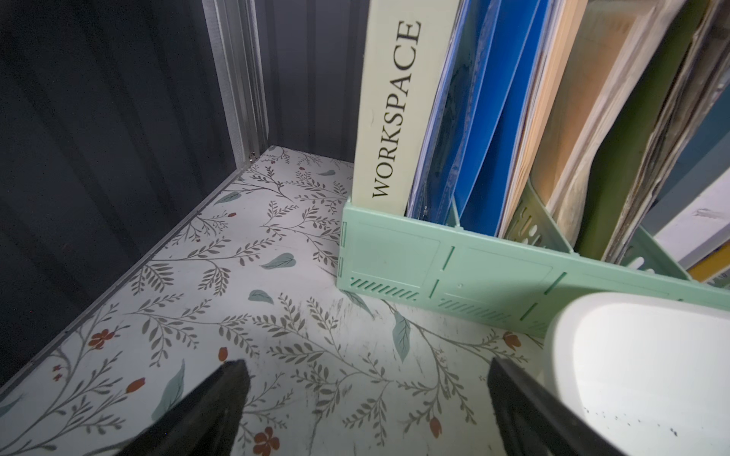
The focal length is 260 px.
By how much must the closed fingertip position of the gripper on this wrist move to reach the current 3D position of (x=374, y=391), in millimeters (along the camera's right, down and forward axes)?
(7, 59, 87)

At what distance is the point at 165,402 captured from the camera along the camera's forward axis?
16.2 centimetres

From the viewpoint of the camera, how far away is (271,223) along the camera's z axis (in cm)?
28.8

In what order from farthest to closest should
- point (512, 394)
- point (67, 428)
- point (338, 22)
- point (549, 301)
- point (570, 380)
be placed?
1. point (338, 22)
2. point (549, 301)
3. point (67, 428)
4. point (570, 380)
5. point (512, 394)

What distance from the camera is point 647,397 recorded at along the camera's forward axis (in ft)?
0.560

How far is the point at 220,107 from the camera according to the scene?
365mm

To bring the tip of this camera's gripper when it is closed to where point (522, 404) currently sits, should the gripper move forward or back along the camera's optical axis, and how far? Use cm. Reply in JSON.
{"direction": "back", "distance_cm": 2.0}

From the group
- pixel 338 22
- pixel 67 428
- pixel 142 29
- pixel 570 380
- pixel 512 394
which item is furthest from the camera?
pixel 338 22

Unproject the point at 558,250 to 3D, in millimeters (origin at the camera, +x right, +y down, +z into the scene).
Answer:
(145, 16, 191)

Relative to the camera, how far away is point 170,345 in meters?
0.186

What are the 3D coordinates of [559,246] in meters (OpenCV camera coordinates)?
(0.145, 0.013, 0.190)

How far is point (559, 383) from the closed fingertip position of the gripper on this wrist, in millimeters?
86

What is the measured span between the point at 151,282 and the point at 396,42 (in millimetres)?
255

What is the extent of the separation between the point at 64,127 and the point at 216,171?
17.5cm

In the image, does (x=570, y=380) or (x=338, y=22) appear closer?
(x=570, y=380)

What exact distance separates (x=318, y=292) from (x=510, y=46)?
21.2 cm

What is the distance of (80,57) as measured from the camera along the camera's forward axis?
0.202 metres

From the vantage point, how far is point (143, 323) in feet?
0.639

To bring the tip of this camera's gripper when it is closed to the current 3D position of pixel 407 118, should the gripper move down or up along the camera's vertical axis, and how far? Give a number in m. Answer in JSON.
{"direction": "up", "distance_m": 0.109}

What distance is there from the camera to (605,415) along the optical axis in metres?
0.182

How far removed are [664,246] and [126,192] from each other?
488 mm

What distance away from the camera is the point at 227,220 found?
28.3cm

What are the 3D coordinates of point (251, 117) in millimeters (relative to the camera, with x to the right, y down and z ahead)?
(-177, -162, 404)

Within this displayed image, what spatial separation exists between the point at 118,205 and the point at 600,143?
409 millimetres

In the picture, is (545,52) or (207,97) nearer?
(545,52)

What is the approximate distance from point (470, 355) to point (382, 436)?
0.093 m

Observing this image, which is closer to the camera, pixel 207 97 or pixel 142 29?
pixel 142 29
